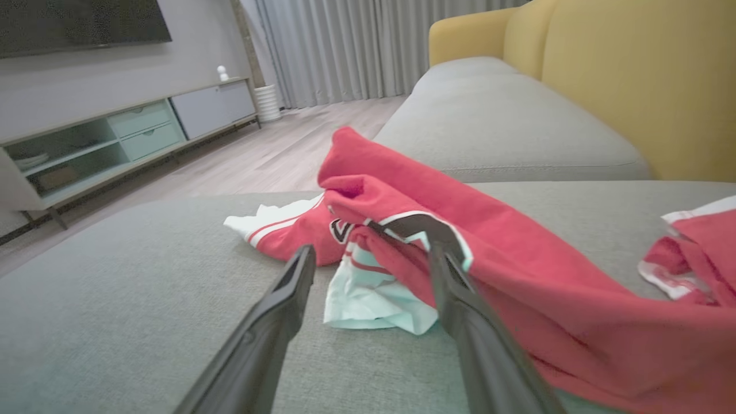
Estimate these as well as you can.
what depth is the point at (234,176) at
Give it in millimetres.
1730
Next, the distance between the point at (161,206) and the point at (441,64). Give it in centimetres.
228.8
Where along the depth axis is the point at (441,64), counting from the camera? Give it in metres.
2.169
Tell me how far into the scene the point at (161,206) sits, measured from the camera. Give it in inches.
19.0
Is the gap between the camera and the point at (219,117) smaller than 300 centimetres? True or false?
True
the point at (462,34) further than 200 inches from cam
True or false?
False
